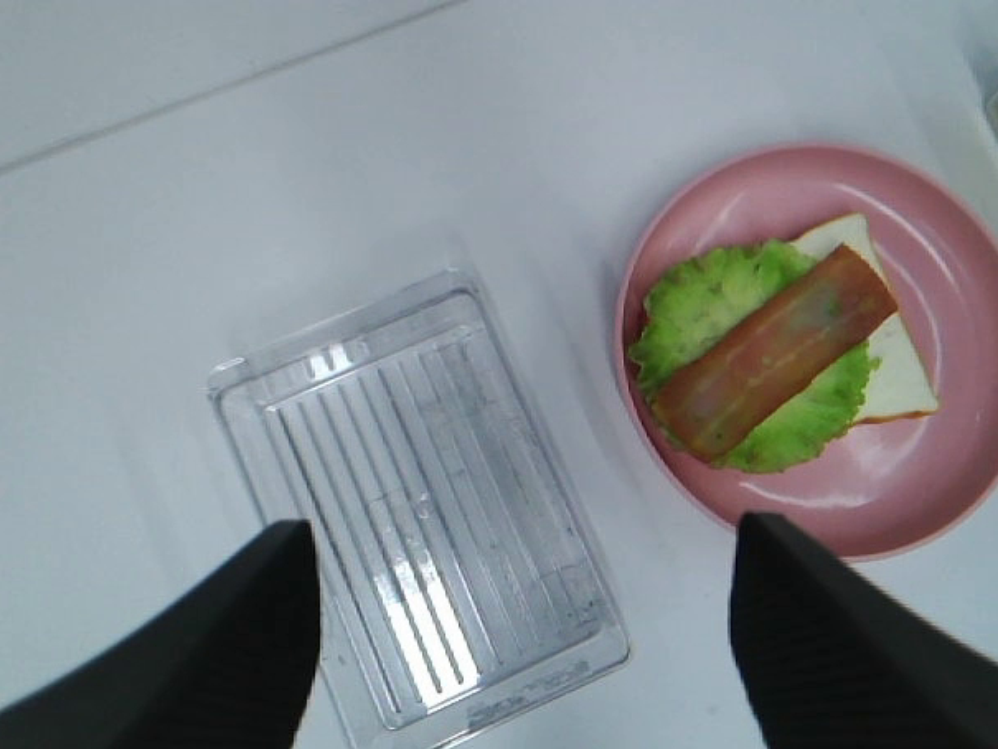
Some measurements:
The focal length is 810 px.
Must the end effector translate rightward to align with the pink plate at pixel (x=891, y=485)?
Yes.
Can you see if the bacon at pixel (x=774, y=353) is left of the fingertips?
No.
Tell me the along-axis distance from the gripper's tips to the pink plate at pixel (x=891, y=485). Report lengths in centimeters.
26.7 cm.
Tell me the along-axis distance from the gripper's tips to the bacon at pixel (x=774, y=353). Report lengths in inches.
10.6 in.
